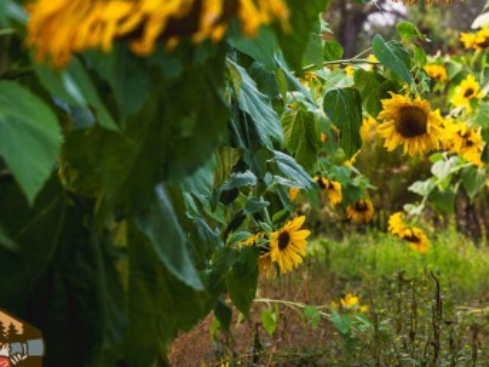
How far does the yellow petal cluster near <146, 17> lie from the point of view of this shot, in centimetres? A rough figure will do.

Its depth is about 172 cm.

